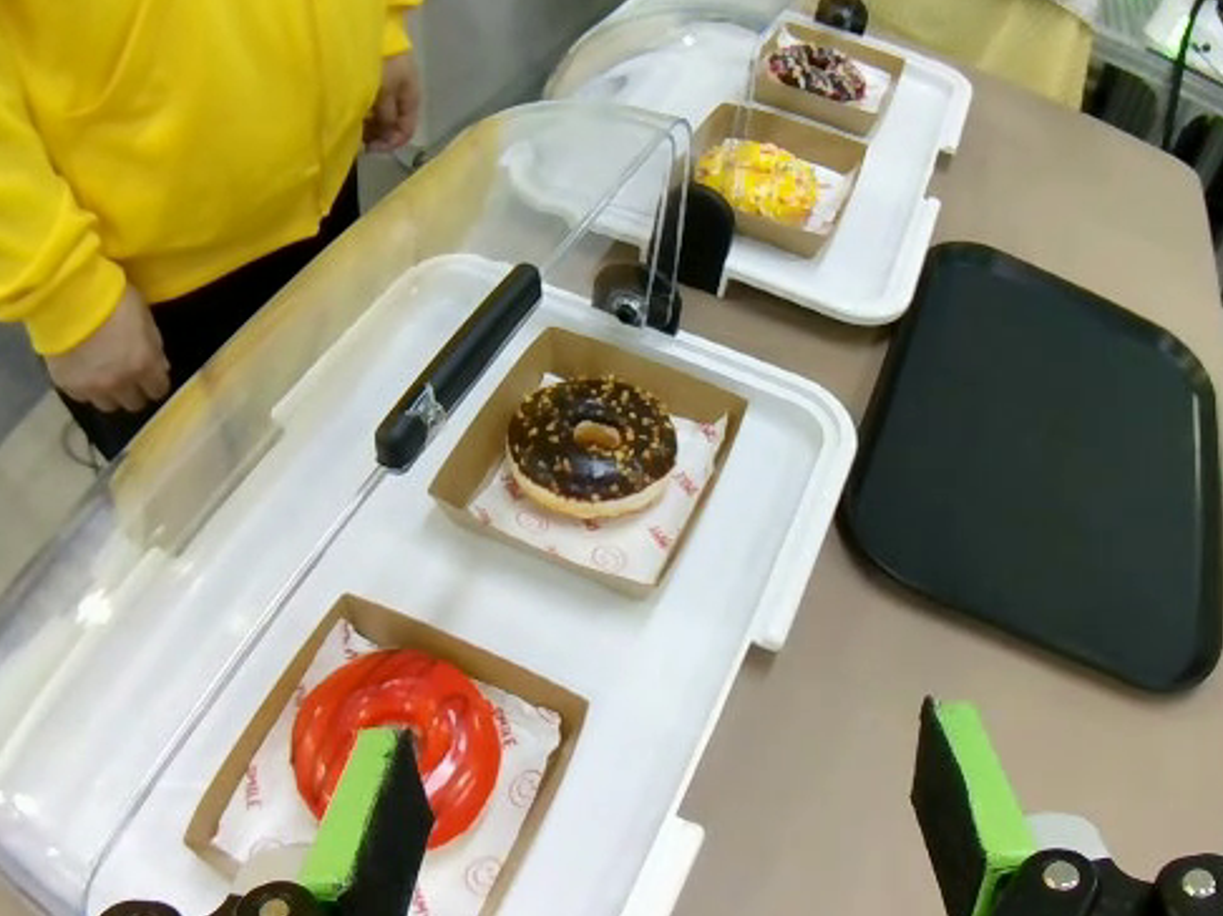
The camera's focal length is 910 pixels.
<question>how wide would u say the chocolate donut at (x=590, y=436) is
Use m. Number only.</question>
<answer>0.091</answer>
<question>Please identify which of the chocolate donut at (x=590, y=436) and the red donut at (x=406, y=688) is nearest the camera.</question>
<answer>red donut</answer>
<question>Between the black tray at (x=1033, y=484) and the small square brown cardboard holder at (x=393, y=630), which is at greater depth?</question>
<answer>black tray</answer>
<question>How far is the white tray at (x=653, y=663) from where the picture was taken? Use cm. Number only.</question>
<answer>44.6</answer>
